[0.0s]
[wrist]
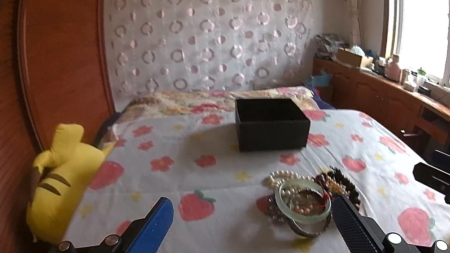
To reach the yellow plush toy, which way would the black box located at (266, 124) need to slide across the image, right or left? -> left
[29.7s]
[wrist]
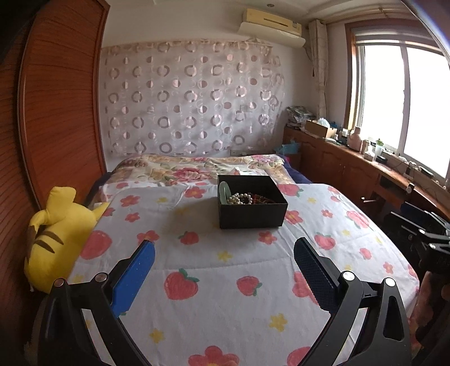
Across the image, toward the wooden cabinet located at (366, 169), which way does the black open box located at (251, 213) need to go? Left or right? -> right
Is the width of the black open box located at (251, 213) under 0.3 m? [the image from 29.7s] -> yes
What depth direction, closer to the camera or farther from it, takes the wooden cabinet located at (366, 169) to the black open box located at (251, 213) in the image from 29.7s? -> closer
